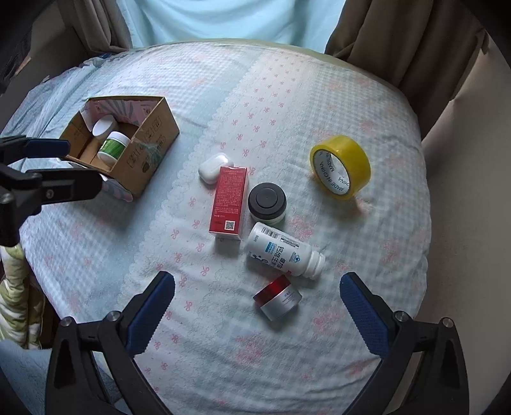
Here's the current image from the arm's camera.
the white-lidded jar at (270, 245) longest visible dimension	10.6 centimetres
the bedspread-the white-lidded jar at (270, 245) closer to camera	The white-lidded jar
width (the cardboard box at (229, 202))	4.4 centimetres
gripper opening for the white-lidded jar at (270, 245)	4.5 centimetres
